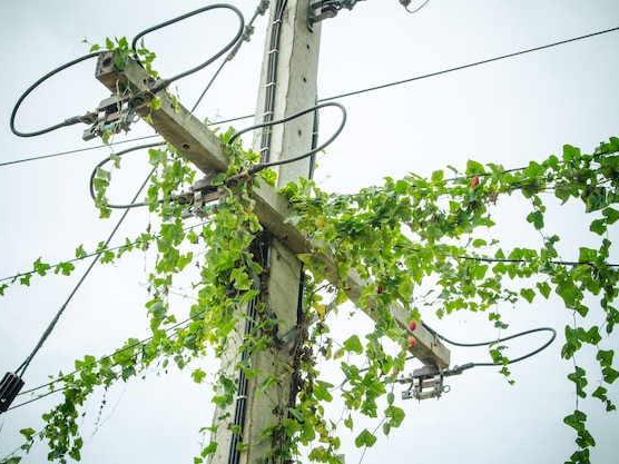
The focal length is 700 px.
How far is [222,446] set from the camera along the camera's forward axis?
2.40 metres

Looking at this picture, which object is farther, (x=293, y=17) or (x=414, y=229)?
(x=293, y=17)

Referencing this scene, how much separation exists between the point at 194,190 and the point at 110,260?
1051 millimetres

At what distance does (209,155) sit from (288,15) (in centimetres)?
128

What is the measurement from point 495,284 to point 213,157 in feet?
4.29

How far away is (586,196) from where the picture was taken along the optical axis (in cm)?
244

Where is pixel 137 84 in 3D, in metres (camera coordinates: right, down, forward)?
(-0.60, -0.52, 2.42)

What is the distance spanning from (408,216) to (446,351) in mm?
1552

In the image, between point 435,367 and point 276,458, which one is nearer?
point 276,458

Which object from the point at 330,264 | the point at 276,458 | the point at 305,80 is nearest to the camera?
the point at 276,458

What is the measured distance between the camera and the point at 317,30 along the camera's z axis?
11.9 feet

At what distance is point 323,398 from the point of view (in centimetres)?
255

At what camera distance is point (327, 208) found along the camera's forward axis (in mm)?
2685

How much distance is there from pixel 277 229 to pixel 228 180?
32 cm

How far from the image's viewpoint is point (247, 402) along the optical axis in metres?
2.47

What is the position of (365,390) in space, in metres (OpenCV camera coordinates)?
(0.20, 0.56, 2.49)

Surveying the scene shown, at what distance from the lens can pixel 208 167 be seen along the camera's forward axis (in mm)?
2647

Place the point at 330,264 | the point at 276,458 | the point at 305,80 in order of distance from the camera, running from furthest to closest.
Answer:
1. the point at 305,80
2. the point at 330,264
3. the point at 276,458

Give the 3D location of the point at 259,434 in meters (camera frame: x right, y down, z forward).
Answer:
(-0.17, 0.71, 2.43)

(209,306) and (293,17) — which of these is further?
(293,17)

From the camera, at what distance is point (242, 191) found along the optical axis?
2592 mm

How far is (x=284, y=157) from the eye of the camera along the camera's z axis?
9.96 feet

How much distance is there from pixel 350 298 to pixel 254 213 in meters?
0.69
